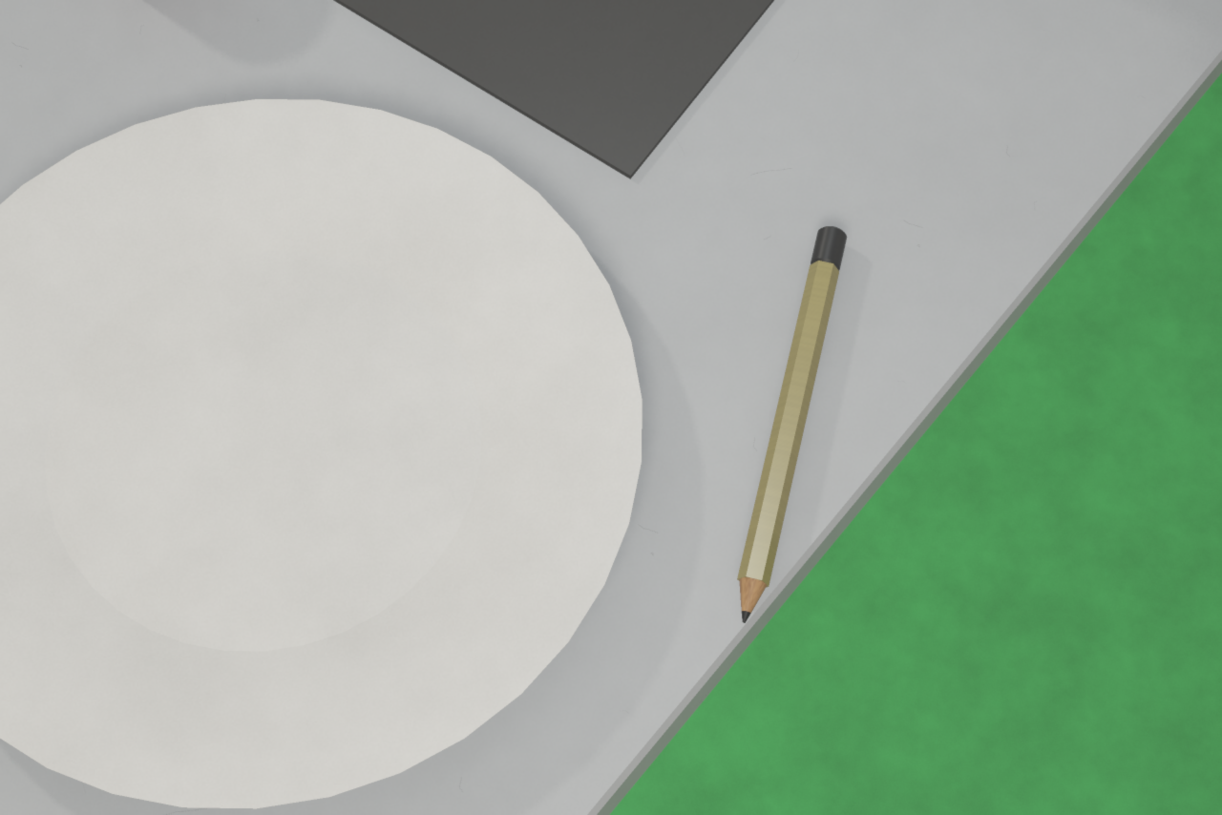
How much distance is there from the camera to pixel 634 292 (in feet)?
2.207

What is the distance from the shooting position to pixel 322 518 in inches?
24.91

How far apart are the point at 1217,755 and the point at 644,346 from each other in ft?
3.388

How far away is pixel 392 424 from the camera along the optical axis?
0.647 m

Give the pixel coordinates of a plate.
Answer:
[294, 450]

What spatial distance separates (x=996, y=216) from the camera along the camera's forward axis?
27.01 inches

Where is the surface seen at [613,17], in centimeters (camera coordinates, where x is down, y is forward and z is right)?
(-14.7, 71.8, 0.1)

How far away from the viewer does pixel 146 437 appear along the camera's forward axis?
2.115ft

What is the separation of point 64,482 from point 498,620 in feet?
0.511

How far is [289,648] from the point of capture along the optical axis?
614 millimetres

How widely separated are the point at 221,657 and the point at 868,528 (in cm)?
105.4

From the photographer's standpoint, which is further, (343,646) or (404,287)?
(404,287)

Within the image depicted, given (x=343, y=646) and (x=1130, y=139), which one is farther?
(x=1130, y=139)

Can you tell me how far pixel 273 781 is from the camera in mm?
583

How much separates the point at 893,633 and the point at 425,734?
1.027 metres

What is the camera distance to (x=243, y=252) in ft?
2.210

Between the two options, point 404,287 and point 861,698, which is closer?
point 404,287

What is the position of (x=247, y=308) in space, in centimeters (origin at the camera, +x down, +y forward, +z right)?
(-3.4, 66.5, -12.7)
